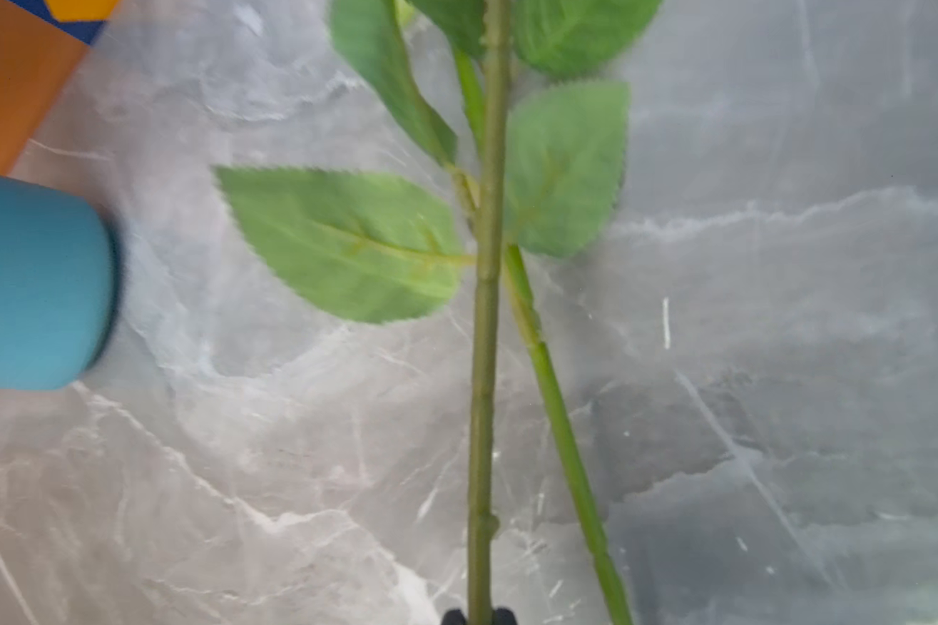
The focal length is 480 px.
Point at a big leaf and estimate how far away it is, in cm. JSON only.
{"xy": [354, 237], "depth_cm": 10.9}
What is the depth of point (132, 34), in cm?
26.6
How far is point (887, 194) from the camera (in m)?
0.099
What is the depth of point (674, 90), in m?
0.121
